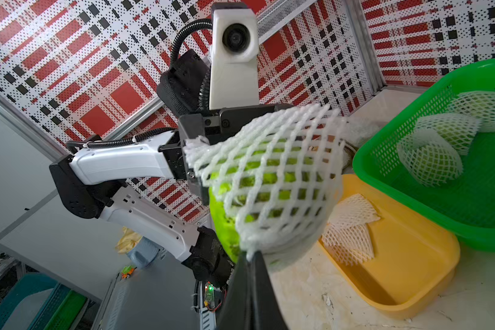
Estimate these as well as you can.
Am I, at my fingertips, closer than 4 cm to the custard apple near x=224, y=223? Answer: yes
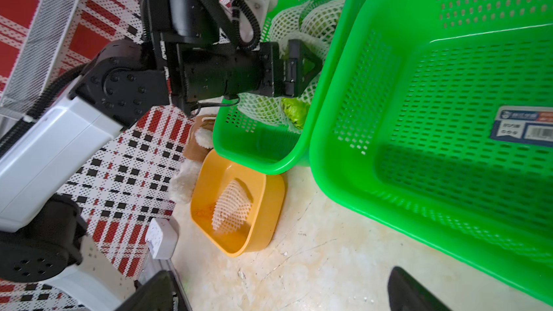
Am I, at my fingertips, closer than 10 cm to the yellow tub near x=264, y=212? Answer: no
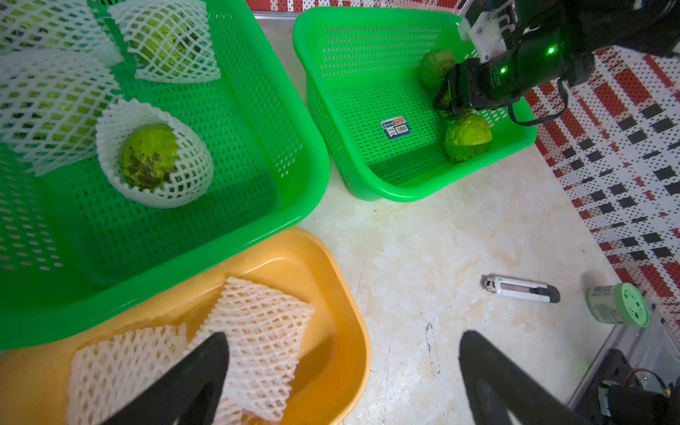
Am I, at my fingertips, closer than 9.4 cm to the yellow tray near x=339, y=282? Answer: no
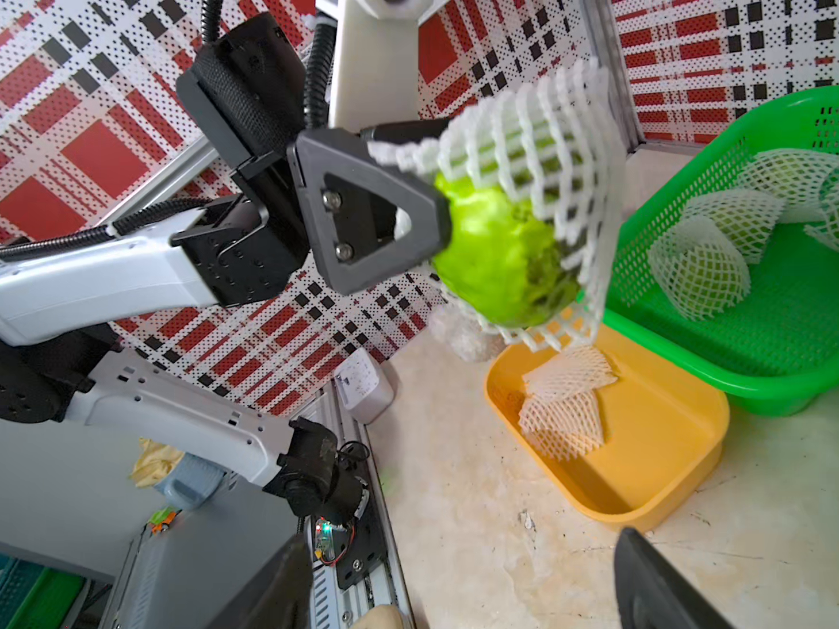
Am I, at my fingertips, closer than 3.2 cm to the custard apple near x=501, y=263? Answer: no
